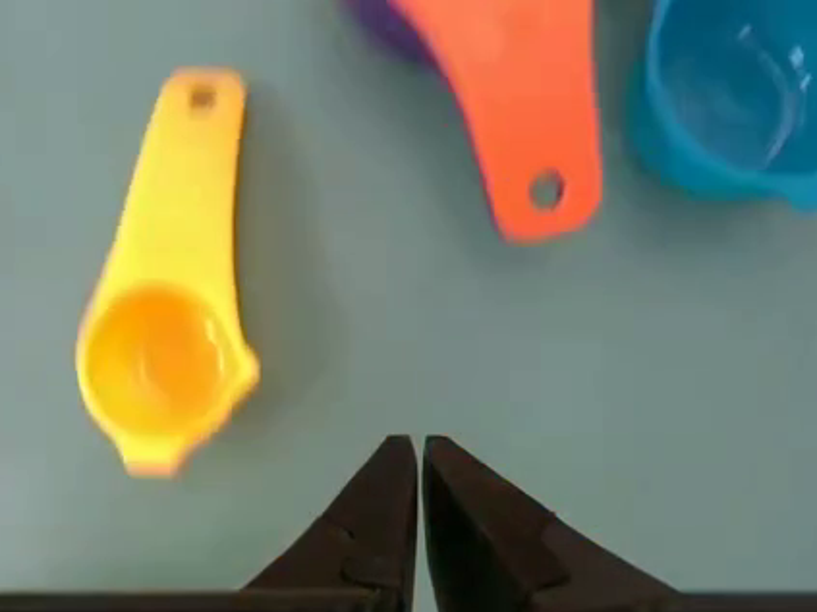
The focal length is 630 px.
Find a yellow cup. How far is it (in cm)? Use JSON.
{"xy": [169, 369], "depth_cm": 19.9}
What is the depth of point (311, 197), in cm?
21.3
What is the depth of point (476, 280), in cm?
20.8
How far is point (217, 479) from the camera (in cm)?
21.3
